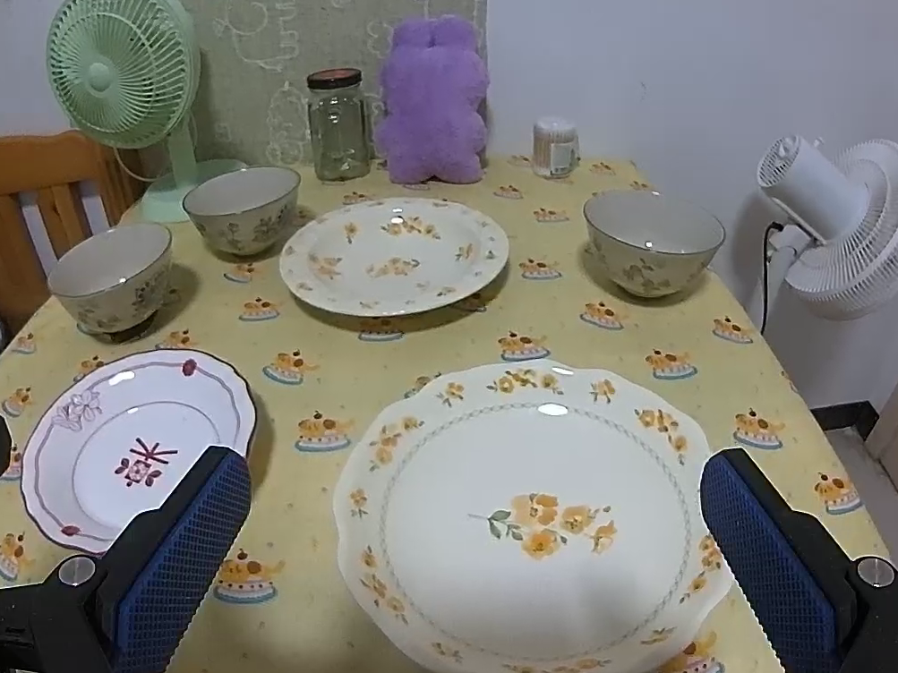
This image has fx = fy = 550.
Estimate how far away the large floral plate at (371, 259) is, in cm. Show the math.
True size ≈ 20.2 cm
Edge pixels: (281, 257), (507, 257)
Size in the image = 507 − 281 = 226 px
Depth = focal length × true size ÷ size in the image = 550 × 20.2 ÷ 226 = 49.2 cm
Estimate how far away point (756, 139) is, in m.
0.78
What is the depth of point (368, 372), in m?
0.40
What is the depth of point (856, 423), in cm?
121.6
